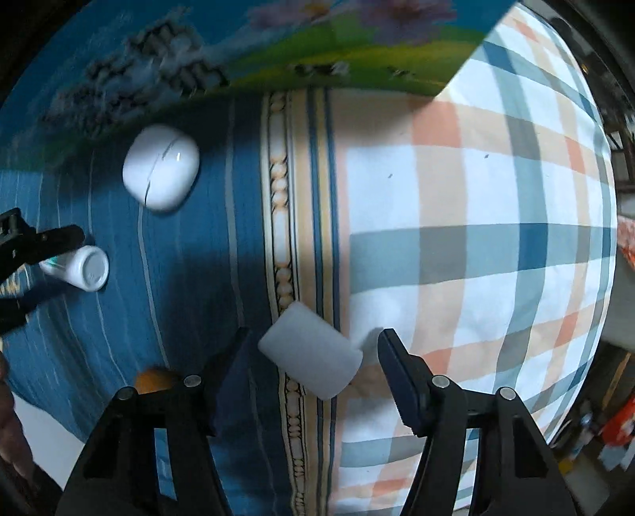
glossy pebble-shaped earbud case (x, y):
column 160, row 177
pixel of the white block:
column 311, row 353
